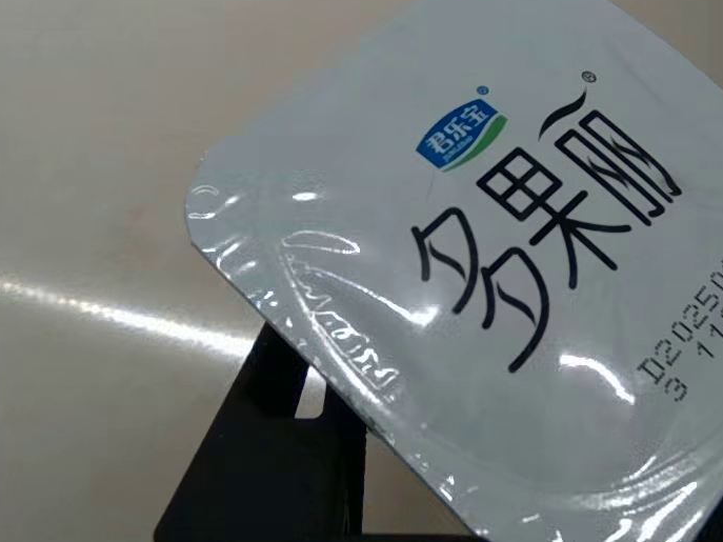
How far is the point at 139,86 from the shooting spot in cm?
23.8

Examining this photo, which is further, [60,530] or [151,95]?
[151,95]

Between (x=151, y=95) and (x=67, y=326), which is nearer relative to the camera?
(x=67, y=326)

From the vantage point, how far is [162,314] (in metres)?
0.204

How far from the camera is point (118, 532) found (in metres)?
0.180

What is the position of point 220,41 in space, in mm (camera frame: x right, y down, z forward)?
(-49, -81, 246)

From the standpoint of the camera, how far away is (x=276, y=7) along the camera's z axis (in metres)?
0.253

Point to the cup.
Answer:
[522,287]

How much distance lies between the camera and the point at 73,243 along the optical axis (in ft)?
0.701

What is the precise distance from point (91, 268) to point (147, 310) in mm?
22

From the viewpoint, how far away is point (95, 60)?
0.798ft

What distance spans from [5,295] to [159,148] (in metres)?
0.062

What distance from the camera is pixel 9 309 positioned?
205mm

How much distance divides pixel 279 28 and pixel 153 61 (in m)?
0.045

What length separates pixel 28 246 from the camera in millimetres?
214

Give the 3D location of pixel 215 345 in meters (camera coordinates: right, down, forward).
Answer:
(-0.041, 0.021, 0.200)

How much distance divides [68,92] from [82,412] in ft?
0.359
